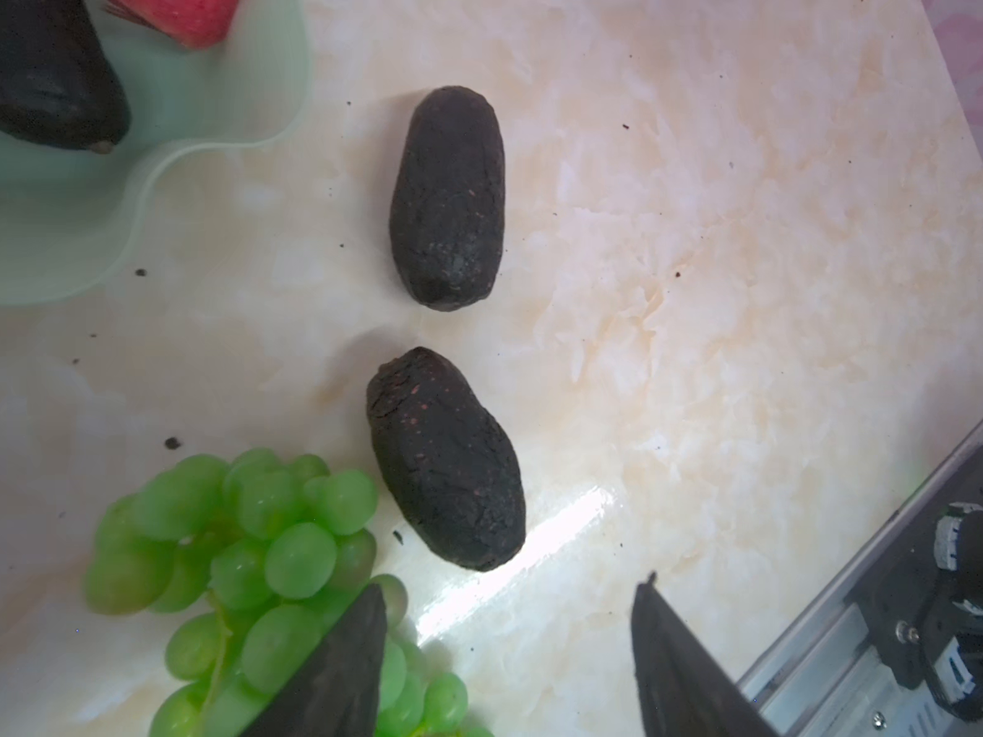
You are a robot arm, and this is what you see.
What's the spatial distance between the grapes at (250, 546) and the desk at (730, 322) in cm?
Roughly 27.2 centimeters.

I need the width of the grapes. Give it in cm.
About 1.6 centimeters, judging by the image.

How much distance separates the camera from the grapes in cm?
Depth: 12.0 centimeters.

